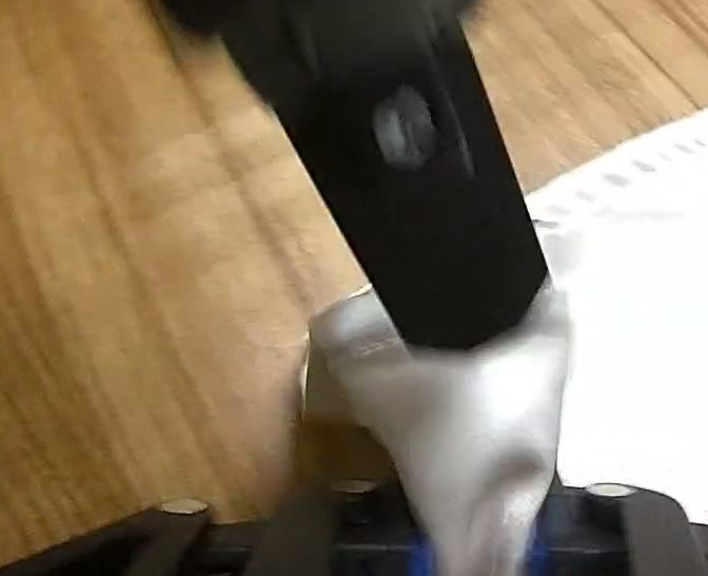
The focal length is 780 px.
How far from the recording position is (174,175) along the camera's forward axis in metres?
0.210

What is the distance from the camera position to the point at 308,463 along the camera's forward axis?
17.3 centimetres

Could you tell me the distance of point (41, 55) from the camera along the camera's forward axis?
23.2 cm

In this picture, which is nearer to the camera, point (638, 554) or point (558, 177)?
point (638, 554)

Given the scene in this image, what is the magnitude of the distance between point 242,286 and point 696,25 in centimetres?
19.4

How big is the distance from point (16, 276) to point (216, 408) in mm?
67

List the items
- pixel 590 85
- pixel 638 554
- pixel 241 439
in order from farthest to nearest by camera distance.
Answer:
pixel 590 85, pixel 241 439, pixel 638 554

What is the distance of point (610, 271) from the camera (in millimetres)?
203

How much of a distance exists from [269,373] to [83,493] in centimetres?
5.2

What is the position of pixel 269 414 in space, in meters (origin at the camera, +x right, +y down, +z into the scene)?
(-0.020, 0.029, 0.178)

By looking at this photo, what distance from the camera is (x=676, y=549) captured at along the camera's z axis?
0.078 m

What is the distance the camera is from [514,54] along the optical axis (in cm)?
24.5

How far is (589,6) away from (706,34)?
0.151 ft

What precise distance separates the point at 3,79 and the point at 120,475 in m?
0.135

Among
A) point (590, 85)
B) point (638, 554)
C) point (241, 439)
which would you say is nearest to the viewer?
point (638, 554)

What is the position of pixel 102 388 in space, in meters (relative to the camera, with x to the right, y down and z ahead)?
(-0.060, 0.024, 0.179)

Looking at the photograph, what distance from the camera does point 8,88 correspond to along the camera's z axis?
22.5cm

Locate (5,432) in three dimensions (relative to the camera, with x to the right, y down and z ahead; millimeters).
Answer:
(-84, 34, 172)

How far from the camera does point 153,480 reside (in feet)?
0.551

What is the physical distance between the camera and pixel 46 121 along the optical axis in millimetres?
220

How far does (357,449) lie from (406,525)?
0.076 meters

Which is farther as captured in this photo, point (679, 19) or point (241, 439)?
point (679, 19)
